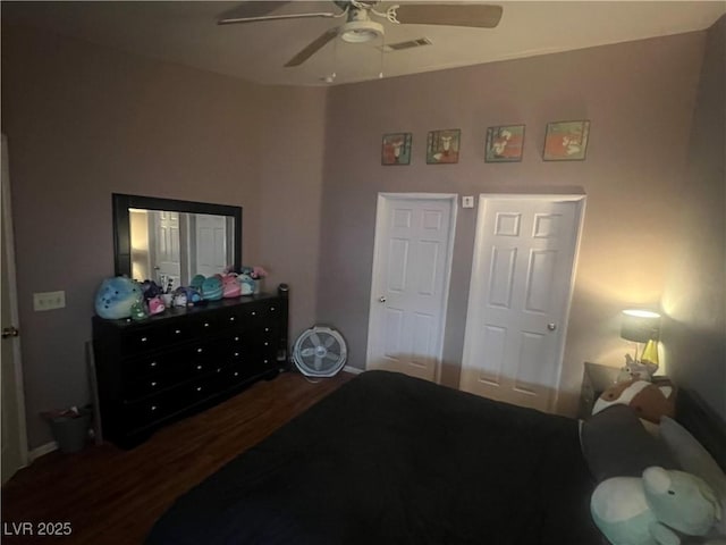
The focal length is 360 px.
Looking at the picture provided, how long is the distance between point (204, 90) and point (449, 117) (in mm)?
2149

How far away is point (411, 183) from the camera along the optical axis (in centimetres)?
340

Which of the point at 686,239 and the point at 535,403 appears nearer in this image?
the point at 686,239

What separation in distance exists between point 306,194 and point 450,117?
161 centimetres

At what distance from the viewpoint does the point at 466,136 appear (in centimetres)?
312

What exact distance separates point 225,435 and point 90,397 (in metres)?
1.00

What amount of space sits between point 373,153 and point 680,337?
2.74 m

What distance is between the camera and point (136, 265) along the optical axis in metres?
2.80

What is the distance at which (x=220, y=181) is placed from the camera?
3395 millimetres

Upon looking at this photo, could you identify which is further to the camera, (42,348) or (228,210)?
(228,210)

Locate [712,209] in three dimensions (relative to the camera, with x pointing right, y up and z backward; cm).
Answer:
(190, 34, -197)

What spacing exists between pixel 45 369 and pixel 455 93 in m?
3.70

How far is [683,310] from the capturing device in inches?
84.4

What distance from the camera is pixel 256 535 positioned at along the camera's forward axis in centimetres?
113

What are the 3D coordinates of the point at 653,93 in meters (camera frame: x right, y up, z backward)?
(1.99, 1.22, -2.49)

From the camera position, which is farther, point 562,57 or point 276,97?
point 276,97

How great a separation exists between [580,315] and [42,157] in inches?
153

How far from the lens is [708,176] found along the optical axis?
2.08 meters

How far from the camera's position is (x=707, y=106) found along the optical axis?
221 cm

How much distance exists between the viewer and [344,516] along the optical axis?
1.20m

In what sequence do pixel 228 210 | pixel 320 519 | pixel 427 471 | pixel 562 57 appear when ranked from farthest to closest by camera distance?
pixel 228 210
pixel 562 57
pixel 427 471
pixel 320 519

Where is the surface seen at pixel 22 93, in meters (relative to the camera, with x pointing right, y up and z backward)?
(-2.04, 1.07, -2.18)

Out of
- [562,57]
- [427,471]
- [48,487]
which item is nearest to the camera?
[427,471]
